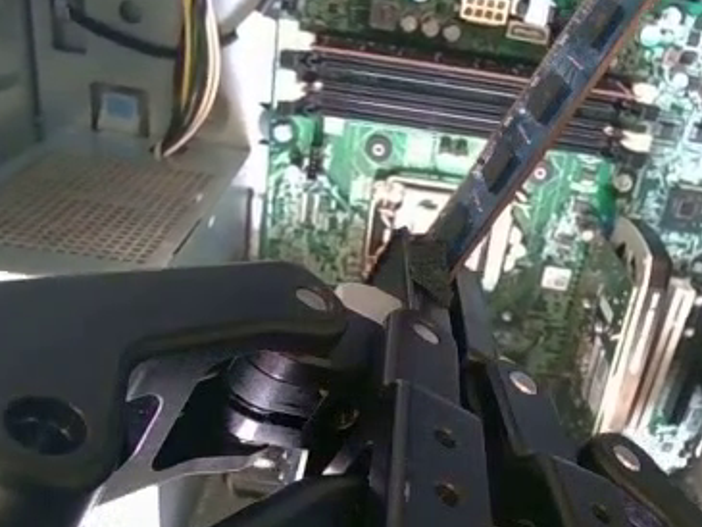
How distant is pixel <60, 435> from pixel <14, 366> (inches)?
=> 0.3 inches
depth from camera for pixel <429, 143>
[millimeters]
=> 349 millimeters
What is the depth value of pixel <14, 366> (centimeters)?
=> 7.4 centimeters
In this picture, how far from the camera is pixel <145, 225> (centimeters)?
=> 27.4 centimeters
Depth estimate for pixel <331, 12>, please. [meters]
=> 0.329 meters
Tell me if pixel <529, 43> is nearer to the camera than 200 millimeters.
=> no
